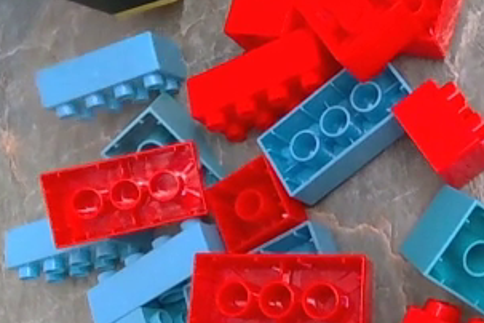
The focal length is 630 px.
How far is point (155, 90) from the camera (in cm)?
32.0
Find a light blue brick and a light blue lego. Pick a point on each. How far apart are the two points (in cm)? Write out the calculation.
Light blue brick: at (342, 125), depth ≈ 26.5 cm
Light blue lego: at (462, 245), depth ≈ 22.1 cm
Offset across the image ≈ 6.1 cm
Depth offset = 26.5 - 22.1 = 4.4 cm
Total distance = sqrt(offset across the image^2 + depth offset^2) = sqrt(6.1^2 + 4.4^2) = 7.5 cm
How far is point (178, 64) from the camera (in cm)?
31.8
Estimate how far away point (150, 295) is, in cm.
25.8
